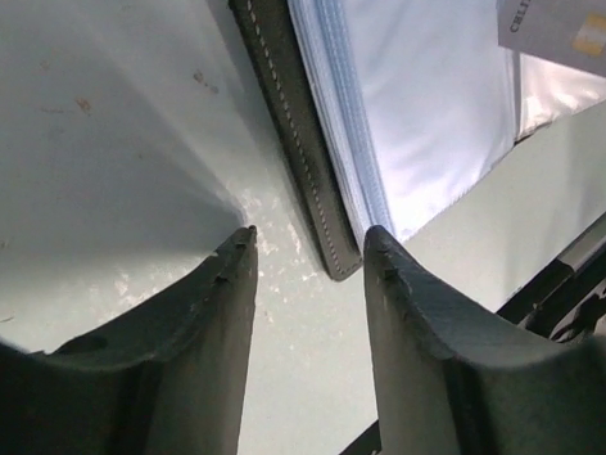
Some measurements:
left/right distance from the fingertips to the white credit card 82 millimetres to the right
